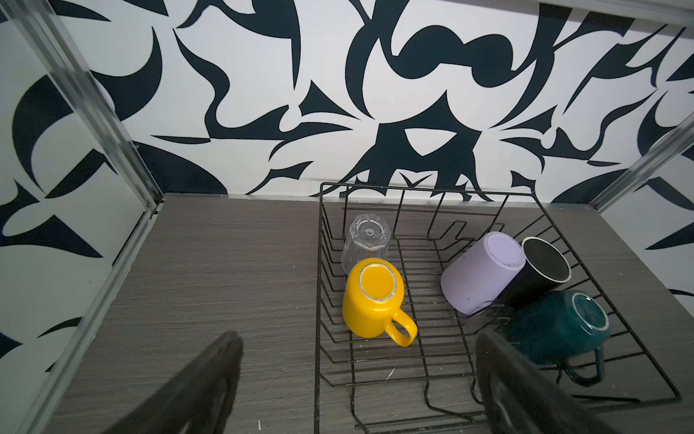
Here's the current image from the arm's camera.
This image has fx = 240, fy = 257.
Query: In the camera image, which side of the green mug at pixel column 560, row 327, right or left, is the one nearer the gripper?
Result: left
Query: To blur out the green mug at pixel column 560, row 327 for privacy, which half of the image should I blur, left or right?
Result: right
